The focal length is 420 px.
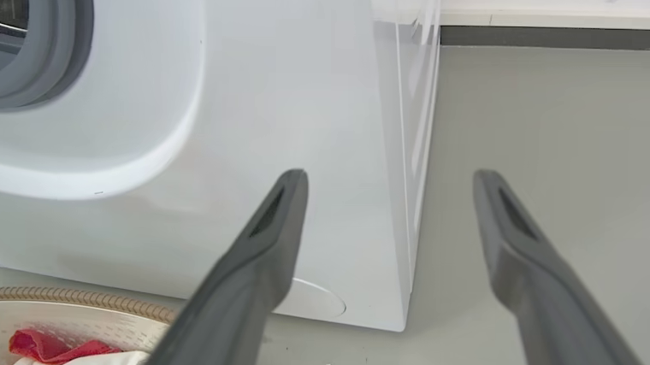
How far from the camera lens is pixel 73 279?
57.4 centimetres

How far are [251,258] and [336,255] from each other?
262mm

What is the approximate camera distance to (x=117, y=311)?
0.407m

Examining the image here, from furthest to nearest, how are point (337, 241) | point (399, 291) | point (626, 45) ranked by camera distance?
point (626, 45) → point (399, 291) → point (337, 241)

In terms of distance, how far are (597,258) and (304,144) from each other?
0.441 m

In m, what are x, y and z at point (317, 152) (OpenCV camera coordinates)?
(-0.004, -0.018, 0.248)

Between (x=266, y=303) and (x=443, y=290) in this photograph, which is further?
(x=443, y=290)

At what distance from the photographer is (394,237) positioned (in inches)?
12.22

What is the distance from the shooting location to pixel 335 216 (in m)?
0.299

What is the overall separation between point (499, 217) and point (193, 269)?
396 millimetres

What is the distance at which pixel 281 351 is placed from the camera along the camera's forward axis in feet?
1.640

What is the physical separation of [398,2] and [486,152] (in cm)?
45.0

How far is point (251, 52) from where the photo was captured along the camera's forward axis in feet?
0.658

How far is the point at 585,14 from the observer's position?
2.235 feet

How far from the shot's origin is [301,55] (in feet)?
0.639

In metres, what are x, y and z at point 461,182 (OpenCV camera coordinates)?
(0.200, 0.000, 0.601)

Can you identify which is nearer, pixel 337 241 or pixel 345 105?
pixel 345 105

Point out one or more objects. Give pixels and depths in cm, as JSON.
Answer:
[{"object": "dark skirting strip", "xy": [608, 39], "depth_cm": 70.6}]
